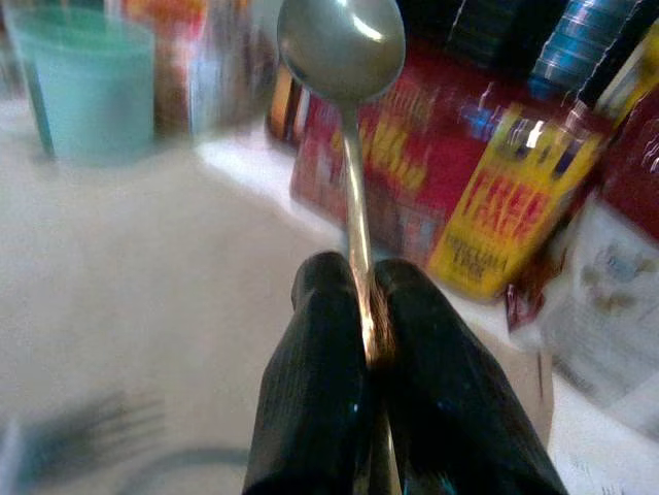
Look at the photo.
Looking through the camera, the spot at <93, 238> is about 26.1 cm away.
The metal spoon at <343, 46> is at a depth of 13.3 cm.
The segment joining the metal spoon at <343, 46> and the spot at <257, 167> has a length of 25.1 cm.
